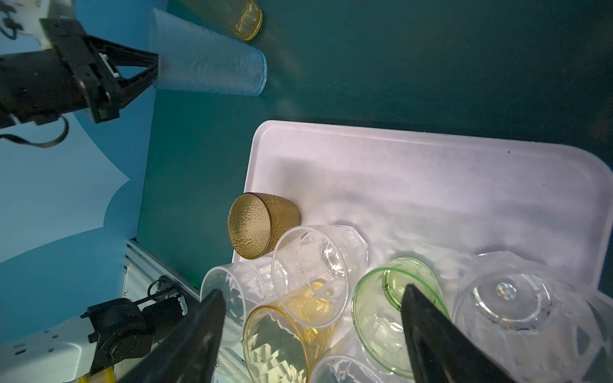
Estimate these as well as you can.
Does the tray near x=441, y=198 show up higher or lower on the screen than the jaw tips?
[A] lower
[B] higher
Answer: [B]
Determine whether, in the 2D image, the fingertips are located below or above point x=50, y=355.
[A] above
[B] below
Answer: [A]
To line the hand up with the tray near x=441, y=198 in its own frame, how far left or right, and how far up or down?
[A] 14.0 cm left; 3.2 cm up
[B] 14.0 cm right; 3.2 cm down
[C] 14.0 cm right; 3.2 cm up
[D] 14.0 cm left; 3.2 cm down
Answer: [B]
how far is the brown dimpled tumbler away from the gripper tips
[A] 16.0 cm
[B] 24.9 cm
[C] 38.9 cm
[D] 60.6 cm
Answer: [A]
